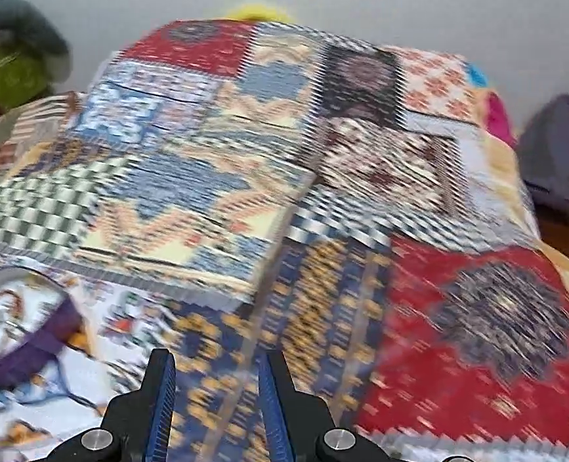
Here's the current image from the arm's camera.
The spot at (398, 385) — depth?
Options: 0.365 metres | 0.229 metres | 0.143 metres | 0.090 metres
0.229 metres
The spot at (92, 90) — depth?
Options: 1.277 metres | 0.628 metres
0.628 metres
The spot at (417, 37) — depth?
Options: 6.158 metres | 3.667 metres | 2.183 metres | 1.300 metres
1.300 metres
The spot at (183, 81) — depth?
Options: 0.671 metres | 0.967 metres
0.671 metres
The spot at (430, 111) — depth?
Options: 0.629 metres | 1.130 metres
0.629 metres
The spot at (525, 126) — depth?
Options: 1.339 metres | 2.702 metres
1.339 metres
